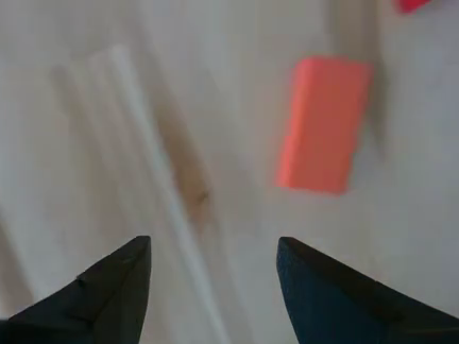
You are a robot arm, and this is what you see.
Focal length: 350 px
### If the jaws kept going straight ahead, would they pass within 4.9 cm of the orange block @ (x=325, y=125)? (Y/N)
N

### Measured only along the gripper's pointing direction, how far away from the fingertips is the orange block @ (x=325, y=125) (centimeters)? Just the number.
6.4

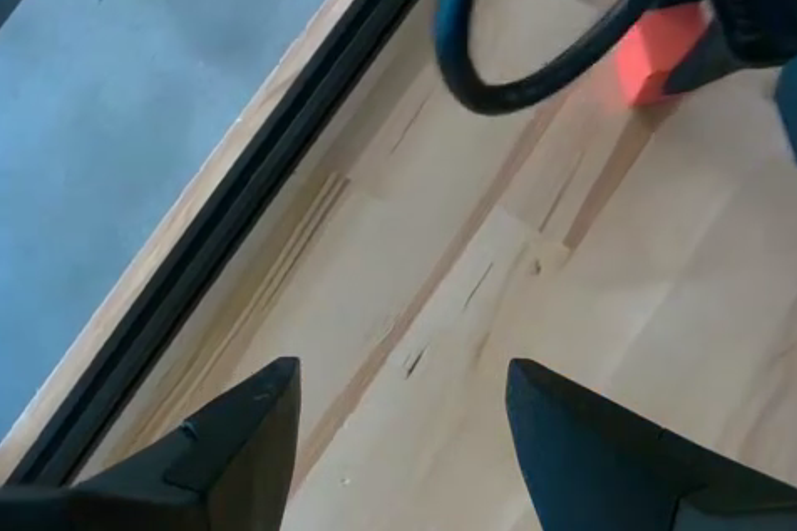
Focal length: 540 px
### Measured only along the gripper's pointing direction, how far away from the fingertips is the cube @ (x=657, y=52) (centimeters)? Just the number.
16.4

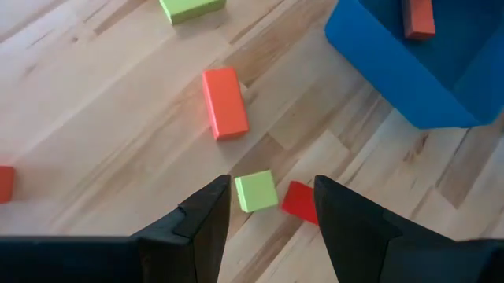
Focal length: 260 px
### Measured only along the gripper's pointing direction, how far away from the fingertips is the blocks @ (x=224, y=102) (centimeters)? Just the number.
12.2

